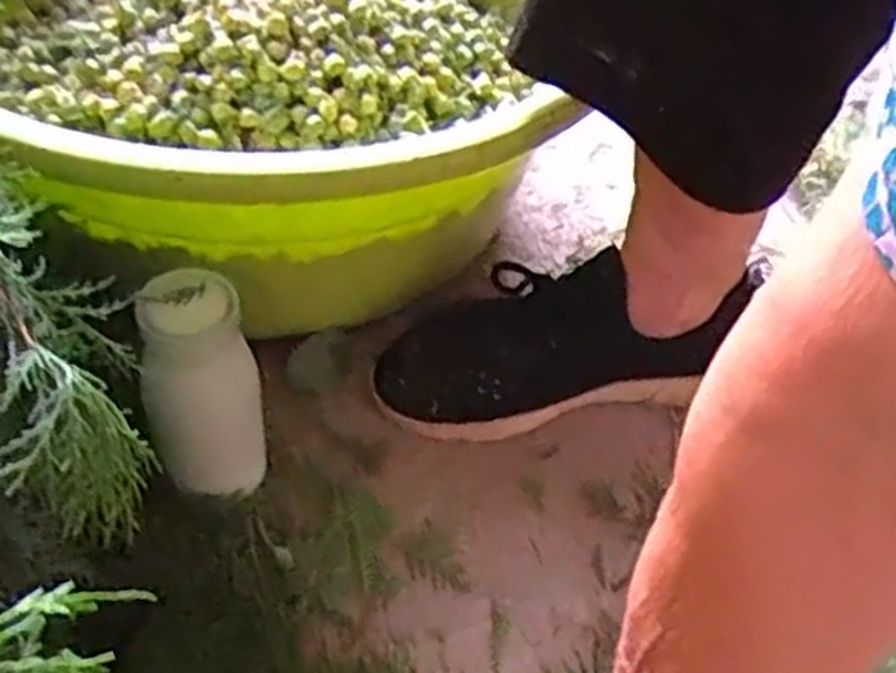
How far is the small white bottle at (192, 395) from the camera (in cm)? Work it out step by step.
Edge pixels: (191, 268), (210, 495)
Physical size ~ 11.5 cm
Apparent size = sqrt((210 - 191)**2 + (495 - 268)**2) = 228 px
Focal length ~ 940 px
Depth = focal length * physical size / apparent size = 940 * 11.5 / 228 = 47.4 cm
